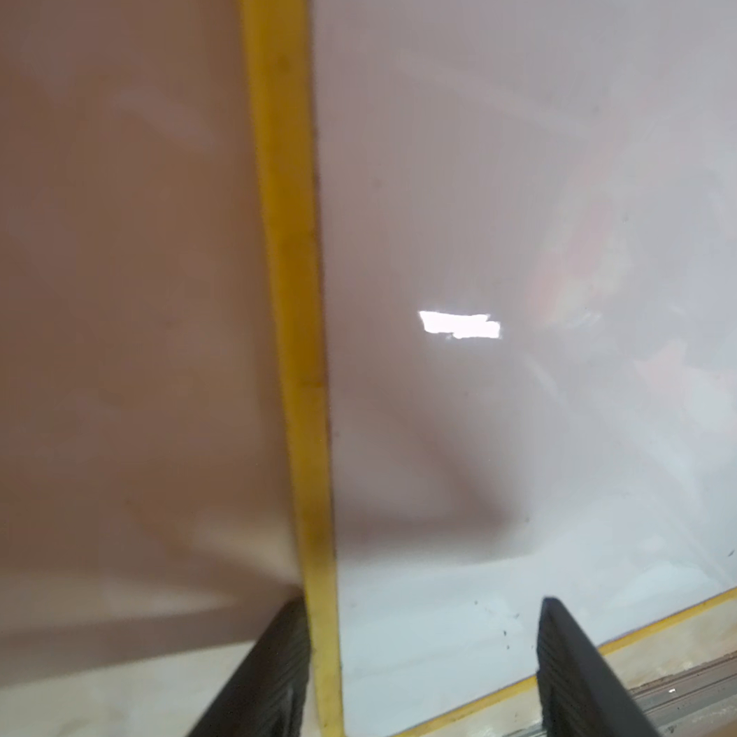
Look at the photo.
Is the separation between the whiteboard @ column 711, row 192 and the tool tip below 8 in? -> Yes
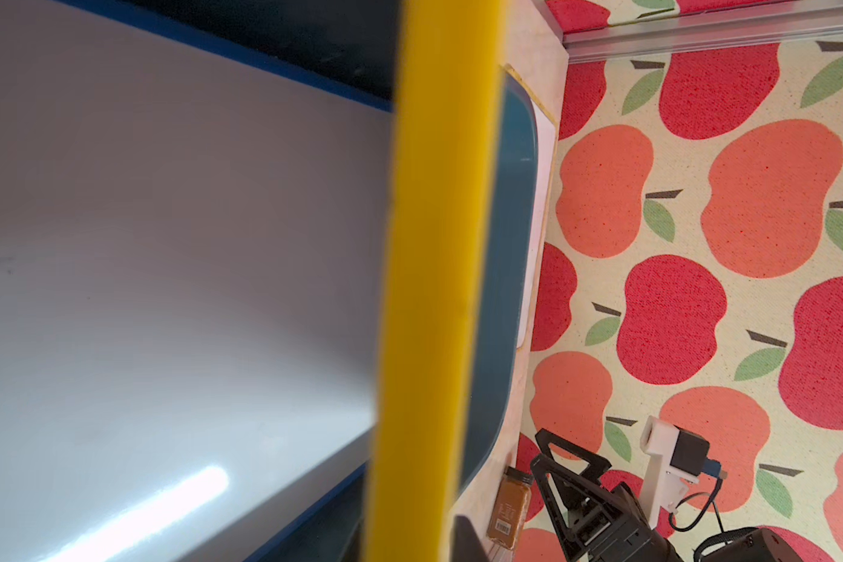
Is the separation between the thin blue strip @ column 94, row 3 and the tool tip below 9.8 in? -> Yes
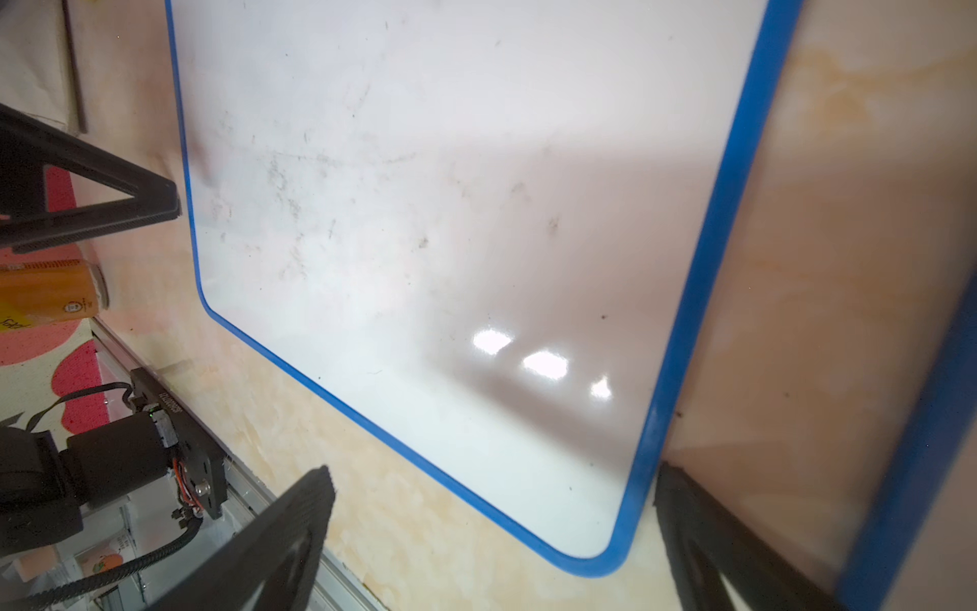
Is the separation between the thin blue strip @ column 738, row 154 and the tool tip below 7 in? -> Yes
